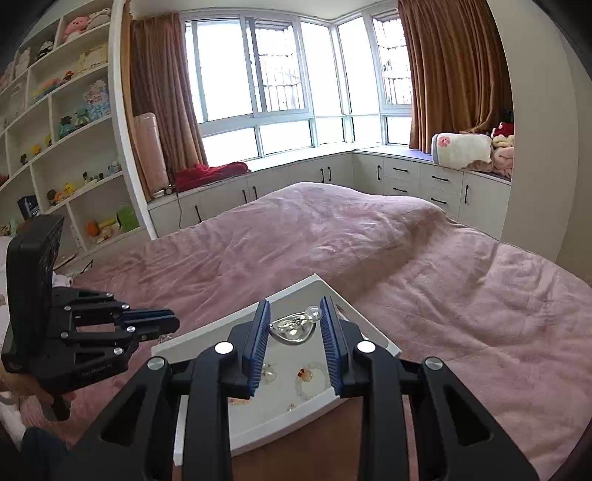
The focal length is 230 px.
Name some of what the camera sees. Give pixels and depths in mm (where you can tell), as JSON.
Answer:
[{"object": "tray", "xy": [384, 342]}, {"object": "bed run white cabinets", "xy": [406, 178], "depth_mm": 1593}]

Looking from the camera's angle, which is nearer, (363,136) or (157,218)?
(157,218)

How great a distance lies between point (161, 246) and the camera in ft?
2.77

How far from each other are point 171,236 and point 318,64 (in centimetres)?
258.2

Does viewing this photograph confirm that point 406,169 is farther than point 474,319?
Yes

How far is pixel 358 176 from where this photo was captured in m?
2.03

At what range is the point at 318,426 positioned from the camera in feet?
0.78

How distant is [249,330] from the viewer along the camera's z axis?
9.1 centimetres

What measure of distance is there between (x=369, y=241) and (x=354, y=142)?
2.46 m

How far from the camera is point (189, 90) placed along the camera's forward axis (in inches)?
55.80

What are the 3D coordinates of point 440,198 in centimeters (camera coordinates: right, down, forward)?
(105.4, -34.4, 139.3)

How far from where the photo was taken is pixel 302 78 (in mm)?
2077

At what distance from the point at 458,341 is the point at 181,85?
217.9 centimetres

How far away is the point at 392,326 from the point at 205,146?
6.797ft

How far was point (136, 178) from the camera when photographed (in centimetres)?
104.4

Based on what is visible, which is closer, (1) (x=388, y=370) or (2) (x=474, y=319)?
(1) (x=388, y=370)

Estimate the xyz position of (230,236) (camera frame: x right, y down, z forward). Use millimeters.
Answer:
(-235, -32, 796)

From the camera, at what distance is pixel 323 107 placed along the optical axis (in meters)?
2.34
